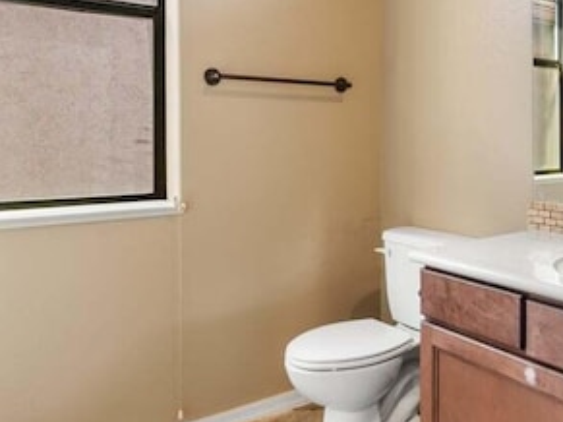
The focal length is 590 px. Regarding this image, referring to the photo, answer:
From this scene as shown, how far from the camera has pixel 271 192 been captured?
99.0 inches

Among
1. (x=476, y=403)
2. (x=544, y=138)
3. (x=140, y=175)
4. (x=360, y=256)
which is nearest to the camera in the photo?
(x=476, y=403)

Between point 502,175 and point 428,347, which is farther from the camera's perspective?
point 502,175

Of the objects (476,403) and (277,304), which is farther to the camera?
(277,304)

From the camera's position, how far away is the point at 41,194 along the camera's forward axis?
2173mm

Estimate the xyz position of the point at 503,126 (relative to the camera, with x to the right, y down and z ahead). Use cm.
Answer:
(84, -32, 211)

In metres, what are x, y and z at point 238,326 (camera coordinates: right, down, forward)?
(-0.16, 0.46, 2.50)

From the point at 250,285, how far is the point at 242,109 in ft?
2.37

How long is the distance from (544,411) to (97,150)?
170 cm

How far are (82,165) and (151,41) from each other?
20.7 inches

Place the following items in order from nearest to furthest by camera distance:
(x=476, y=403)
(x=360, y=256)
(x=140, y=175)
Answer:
(x=476, y=403), (x=140, y=175), (x=360, y=256)

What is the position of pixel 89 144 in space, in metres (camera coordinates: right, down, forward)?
(-0.67, -0.25, 2.22)

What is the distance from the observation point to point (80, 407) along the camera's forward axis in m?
2.25

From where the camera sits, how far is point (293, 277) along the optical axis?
2.60 metres

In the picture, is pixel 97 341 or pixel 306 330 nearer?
pixel 97 341

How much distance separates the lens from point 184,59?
226cm

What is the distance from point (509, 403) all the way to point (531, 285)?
0.32 metres

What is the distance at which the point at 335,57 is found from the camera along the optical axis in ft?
8.50

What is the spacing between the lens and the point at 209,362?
8.06 feet

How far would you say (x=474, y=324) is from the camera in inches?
59.9

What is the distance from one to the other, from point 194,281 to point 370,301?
875 mm

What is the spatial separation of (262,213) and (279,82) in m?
0.55

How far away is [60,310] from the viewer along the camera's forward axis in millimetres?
2181
